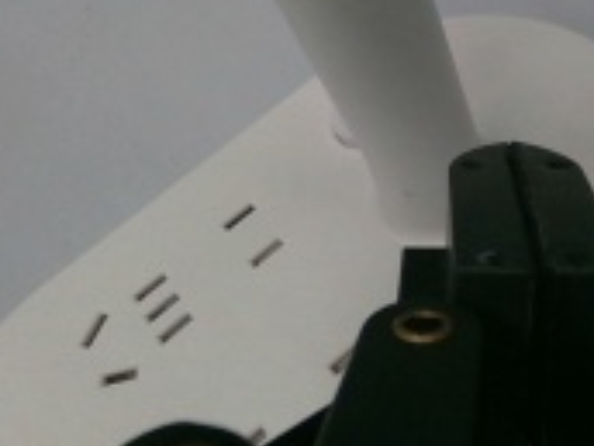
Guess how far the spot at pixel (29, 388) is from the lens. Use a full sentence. From the viewpoint of this photo, the spot at pixel (29, 388) is 17.4 centimetres away.
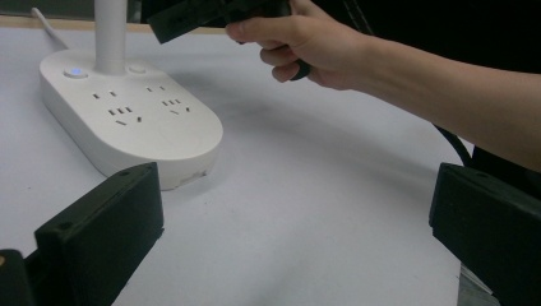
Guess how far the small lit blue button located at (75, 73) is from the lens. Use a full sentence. From the viewpoint of this photo, the small lit blue button located at (75, 73) is 22.5 centimetres away.
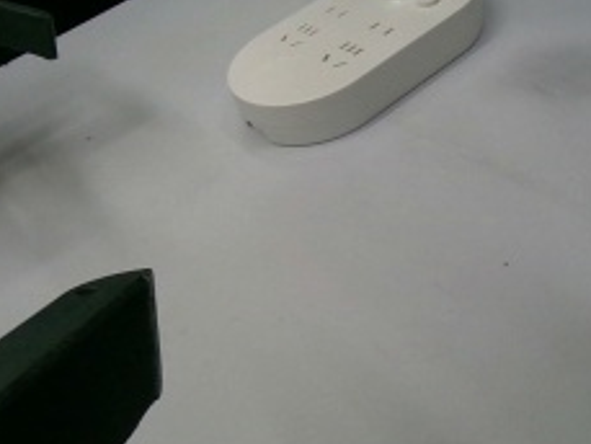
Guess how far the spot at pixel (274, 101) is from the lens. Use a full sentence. From the viewpoint of this photo, the spot at pixel (274, 101) is 31.6 centimetres away.
